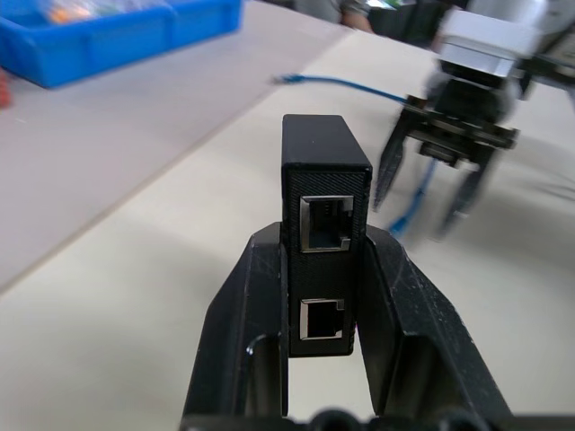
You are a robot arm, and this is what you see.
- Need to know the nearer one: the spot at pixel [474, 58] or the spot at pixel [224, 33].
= spot at pixel [474, 58]
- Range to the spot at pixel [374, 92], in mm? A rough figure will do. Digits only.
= 467
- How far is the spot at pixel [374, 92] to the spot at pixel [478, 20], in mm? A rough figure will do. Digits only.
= 277
